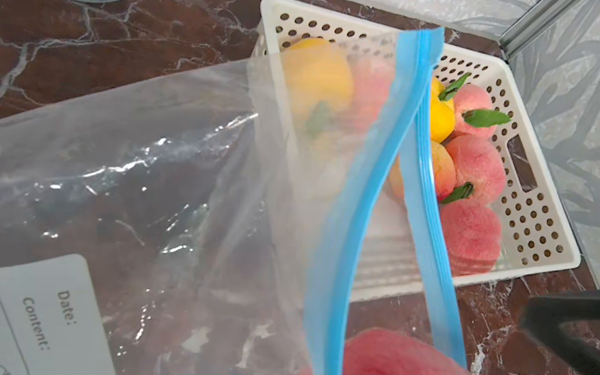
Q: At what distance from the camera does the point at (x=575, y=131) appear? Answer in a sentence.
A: The estimated depth of the point at (x=575, y=131) from the camera is 0.69 m.
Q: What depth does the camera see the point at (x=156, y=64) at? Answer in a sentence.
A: Along the camera's viewing axis, the point at (x=156, y=64) is 0.41 m out.
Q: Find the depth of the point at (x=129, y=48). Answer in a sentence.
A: Looking through the camera, the point at (x=129, y=48) is about 0.40 m away.
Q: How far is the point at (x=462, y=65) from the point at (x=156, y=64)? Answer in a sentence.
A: The direct distance between the point at (x=462, y=65) and the point at (x=156, y=64) works out to 0.35 m.
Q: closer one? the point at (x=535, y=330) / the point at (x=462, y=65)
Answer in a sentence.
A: Of the point at (x=535, y=330) and the point at (x=462, y=65), the lower depth value goes to the point at (x=535, y=330).
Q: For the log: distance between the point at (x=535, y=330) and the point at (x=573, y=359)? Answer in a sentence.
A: The real-world distance between the point at (x=535, y=330) and the point at (x=573, y=359) is approximately 0.02 m.
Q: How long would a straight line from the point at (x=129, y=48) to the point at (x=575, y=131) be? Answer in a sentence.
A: The direct distance between the point at (x=129, y=48) and the point at (x=575, y=131) works out to 0.68 m.
